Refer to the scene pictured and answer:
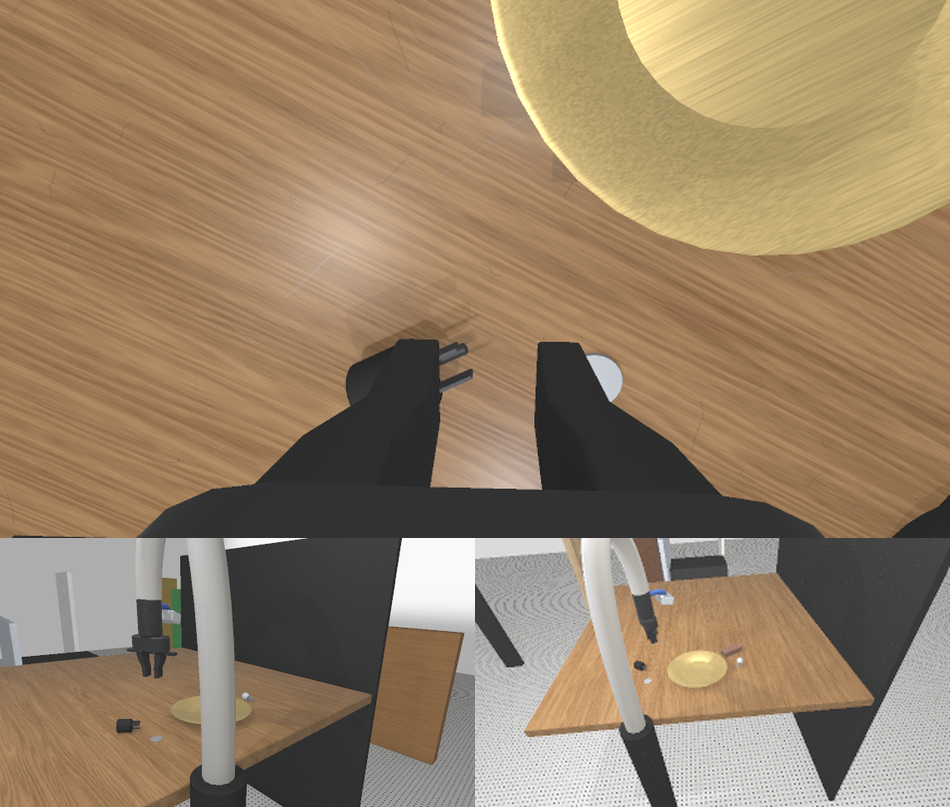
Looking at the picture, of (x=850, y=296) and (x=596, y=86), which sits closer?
(x=596, y=86)

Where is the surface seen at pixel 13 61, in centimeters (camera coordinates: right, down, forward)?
(-17.0, -7.6, 22.2)

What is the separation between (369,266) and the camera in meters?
0.242

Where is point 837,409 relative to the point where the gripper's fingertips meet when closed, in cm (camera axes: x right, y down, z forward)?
(15.1, 3.5, 12.8)

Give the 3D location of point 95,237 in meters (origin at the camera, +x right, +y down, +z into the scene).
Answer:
(-0.152, -0.013, 0.241)

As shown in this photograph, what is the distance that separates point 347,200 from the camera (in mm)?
234

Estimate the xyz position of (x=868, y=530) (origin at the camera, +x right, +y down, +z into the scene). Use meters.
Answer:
(0.179, 0.119, 0.272)

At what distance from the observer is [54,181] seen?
0.771 feet

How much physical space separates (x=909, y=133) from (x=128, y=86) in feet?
0.923

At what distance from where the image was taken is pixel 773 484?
267 millimetres

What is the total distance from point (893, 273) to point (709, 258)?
72 millimetres

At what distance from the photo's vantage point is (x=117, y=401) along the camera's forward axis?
0.263 m

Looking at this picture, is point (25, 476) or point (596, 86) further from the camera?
point (25, 476)

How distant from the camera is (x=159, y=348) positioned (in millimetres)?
255

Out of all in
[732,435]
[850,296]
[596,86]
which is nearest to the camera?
[596,86]

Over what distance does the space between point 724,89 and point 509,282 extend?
10.6 cm

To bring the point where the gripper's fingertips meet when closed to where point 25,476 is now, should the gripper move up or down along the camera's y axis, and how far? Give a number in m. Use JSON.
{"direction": "down", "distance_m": 0.071}

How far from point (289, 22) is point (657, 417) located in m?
0.214

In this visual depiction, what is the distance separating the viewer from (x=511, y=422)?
0.856 ft

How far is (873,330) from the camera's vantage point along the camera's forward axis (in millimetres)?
244

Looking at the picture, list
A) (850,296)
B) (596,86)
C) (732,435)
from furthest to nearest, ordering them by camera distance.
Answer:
(732,435)
(850,296)
(596,86)

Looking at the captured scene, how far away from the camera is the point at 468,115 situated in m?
0.223

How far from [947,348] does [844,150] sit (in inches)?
4.01

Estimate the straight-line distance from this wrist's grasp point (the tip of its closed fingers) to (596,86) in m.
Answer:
0.126

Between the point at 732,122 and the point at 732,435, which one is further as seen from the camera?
the point at 732,435

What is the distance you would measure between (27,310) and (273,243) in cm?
11.1
